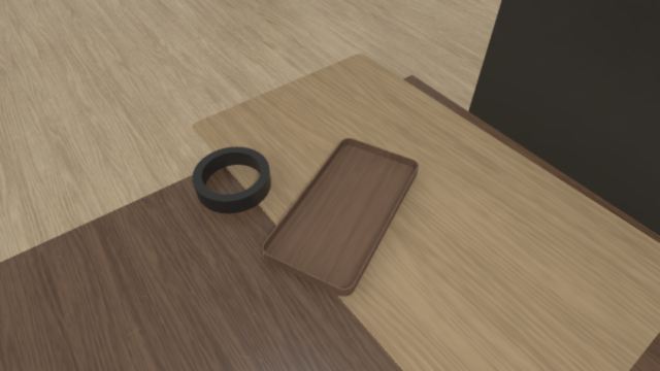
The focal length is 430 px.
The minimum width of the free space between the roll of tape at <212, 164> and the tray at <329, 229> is 4.4 cm.
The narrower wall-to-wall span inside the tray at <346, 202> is 11.2 cm.
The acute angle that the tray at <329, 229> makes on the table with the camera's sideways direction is 62 deg.
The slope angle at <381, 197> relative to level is 0 deg.
